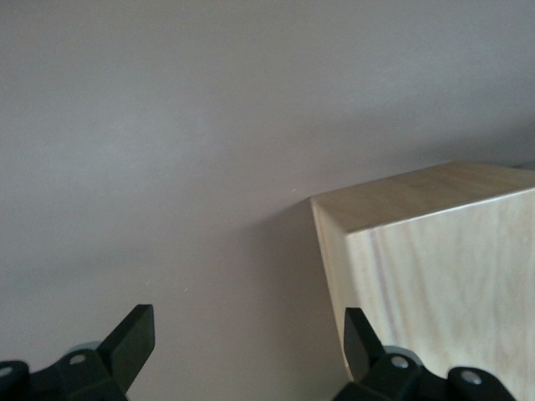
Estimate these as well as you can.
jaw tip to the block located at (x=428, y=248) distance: 26.3 cm
